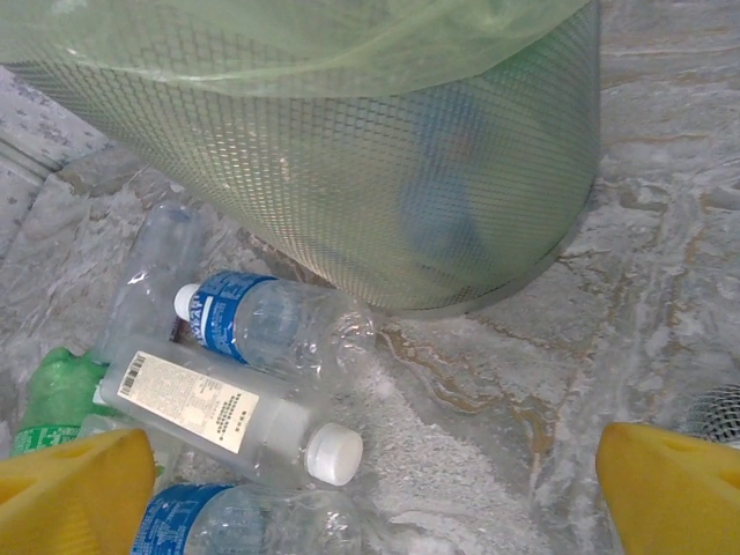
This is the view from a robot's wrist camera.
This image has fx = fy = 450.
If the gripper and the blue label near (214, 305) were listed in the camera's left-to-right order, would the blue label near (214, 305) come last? no
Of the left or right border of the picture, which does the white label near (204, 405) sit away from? right
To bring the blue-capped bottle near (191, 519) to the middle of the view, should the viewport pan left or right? left
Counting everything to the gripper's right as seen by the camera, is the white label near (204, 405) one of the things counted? no
